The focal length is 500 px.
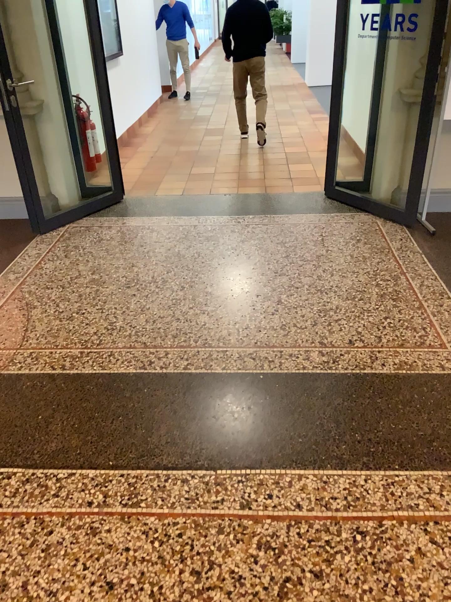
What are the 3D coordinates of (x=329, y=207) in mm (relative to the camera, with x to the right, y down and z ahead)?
(863, -723, 4133)

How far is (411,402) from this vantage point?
206 cm

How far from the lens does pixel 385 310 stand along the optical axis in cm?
271

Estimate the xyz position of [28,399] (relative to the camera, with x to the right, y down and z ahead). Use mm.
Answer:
(-852, 456, 2168)

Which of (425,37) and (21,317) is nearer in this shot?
(21,317)

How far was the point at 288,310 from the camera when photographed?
274 centimetres

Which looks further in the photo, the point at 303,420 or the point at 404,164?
the point at 404,164

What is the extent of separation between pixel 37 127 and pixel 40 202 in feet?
1.89

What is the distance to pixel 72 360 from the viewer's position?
241 cm

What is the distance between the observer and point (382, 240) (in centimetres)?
352

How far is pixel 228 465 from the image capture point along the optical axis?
1.80 metres

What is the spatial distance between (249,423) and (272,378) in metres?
0.31

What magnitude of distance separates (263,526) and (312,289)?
63.1 inches

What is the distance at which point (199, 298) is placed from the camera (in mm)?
2885

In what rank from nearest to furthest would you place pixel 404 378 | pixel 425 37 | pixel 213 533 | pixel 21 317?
pixel 213 533, pixel 404 378, pixel 21 317, pixel 425 37

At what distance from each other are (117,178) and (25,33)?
47.9 inches

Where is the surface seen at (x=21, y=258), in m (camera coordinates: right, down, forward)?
(-1.42, -0.25, 3.48)

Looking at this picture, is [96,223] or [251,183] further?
[251,183]

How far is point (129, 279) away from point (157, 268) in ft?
0.72

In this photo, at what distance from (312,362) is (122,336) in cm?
97

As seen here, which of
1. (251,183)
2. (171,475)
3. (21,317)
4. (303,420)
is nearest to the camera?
(171,475)

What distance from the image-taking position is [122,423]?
2.02 metres

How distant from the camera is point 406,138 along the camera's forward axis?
374 cm
